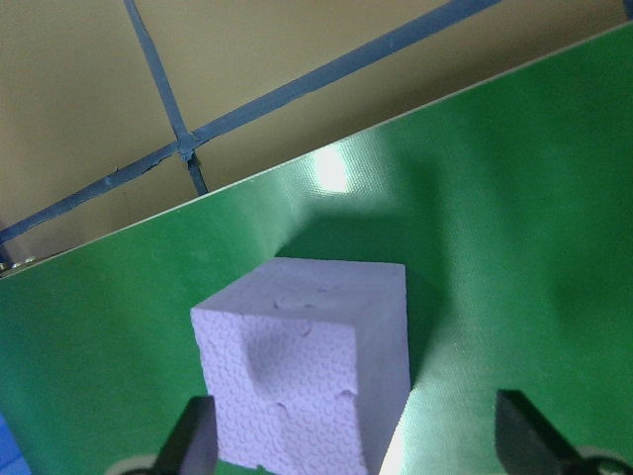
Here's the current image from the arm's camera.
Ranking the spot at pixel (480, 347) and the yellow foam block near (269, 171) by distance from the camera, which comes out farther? No yellow foam block in view, so I can't say.
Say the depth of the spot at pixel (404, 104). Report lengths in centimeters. 23.2 cm
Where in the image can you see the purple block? (307, 372)
